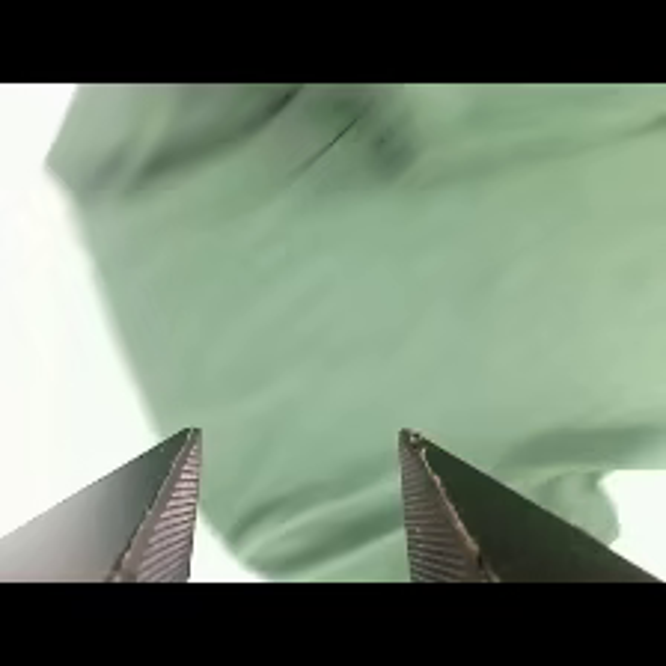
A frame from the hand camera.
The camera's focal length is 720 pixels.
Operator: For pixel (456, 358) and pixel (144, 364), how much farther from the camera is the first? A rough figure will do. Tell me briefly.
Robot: Roughly 60 millimeters.
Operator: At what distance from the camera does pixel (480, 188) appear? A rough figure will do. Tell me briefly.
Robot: Estimated at 269 millimeters.
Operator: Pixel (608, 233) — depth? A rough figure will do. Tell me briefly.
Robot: Around 307 millimeters.
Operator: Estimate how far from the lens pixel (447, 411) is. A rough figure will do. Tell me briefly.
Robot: Roughly 327 millimeters.
